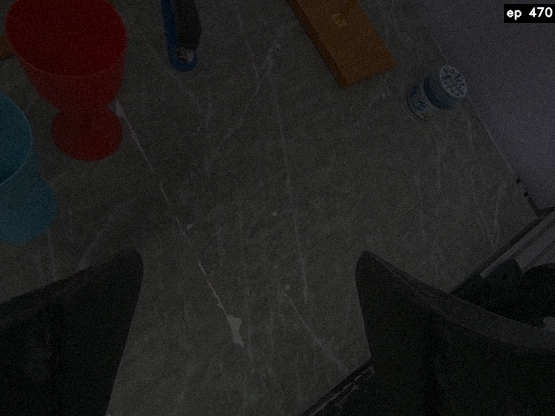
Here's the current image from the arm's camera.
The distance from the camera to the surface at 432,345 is three inches.
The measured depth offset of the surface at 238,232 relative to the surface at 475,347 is sixteen inches.
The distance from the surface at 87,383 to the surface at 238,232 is fourteen inches.
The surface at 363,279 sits five inches from the camera.
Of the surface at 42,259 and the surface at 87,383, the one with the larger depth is the surface at 42,259.
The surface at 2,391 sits three inches from the camera.
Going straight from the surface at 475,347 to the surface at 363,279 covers three inches.
